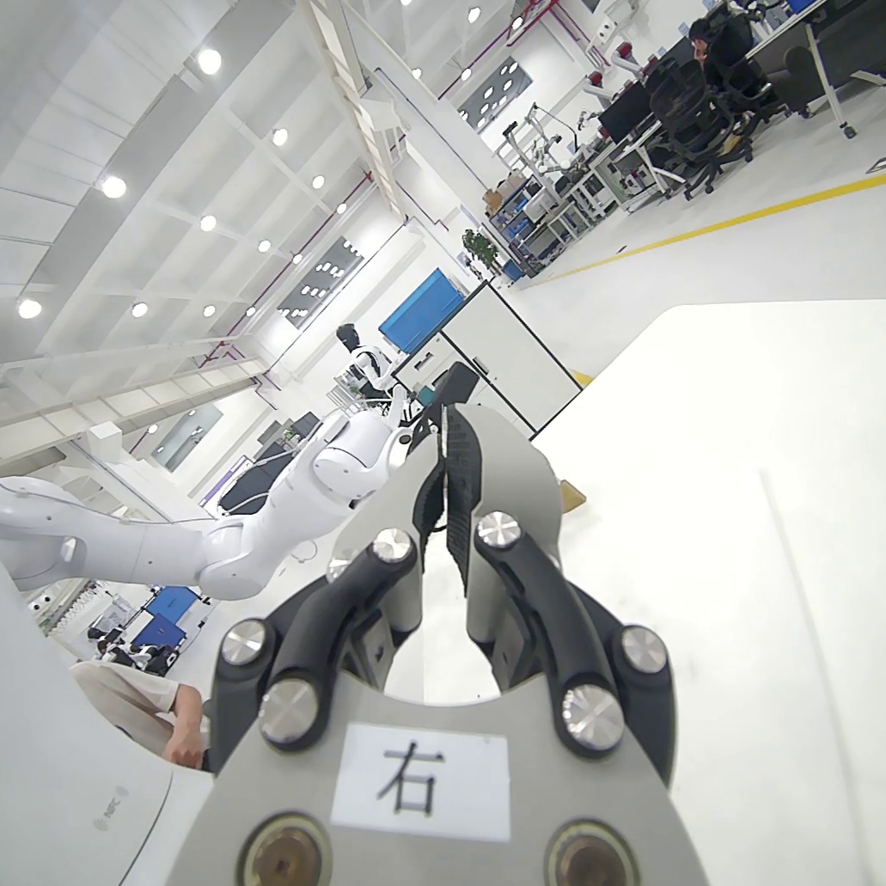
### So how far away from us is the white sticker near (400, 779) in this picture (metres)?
The white sticker near (400, 779) has a depth from the camera of 0.051 metres.

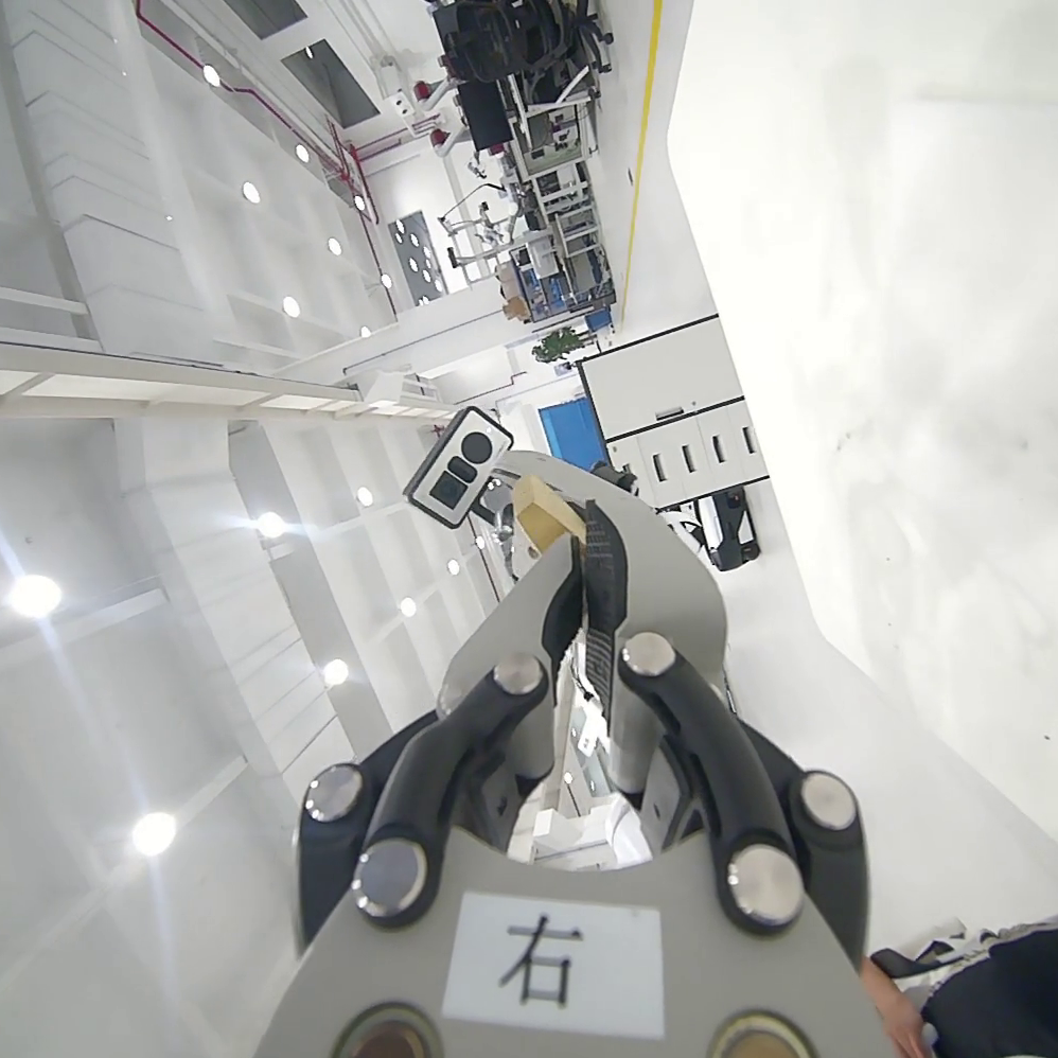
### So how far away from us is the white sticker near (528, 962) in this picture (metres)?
The white sticker near (528, 962) has a depth from the camera of 0.051 metres.

